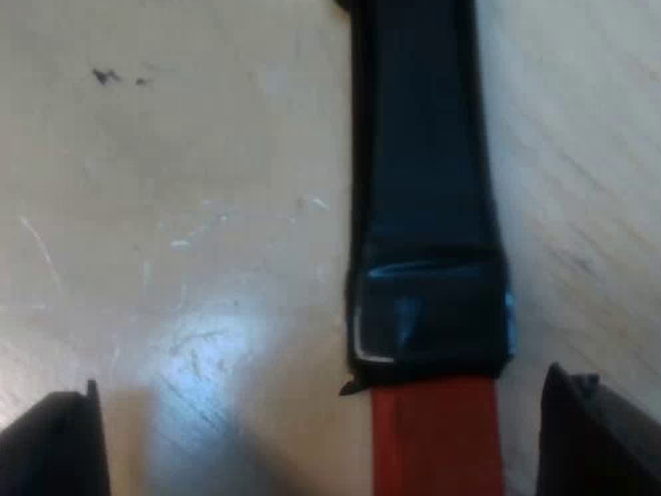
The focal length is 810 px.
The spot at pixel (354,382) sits 0.145 m from the camera.
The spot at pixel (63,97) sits 0.150 m from the camera.
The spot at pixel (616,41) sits 0.158 m from the camera.
